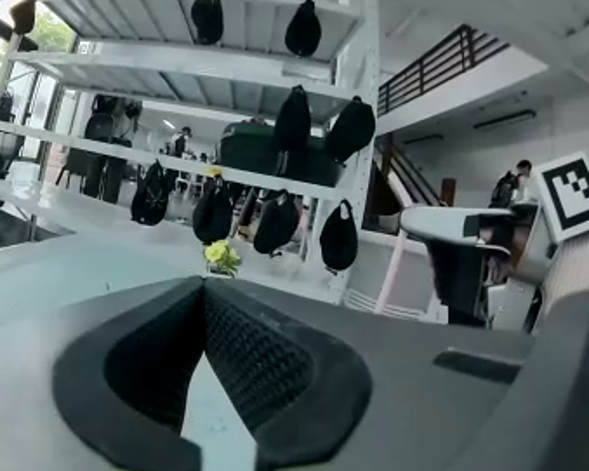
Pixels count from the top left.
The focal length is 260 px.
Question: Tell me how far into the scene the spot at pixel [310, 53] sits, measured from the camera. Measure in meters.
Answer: 0.969 m

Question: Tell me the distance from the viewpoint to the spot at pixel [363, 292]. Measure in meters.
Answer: 1.239 m

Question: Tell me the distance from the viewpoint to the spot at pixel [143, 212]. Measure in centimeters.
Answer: 91.0 cm

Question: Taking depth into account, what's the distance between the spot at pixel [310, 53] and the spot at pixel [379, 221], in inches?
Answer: 66.8 in

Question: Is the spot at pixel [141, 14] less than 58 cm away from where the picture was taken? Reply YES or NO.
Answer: NO

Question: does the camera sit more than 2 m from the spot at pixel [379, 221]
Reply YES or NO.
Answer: YES

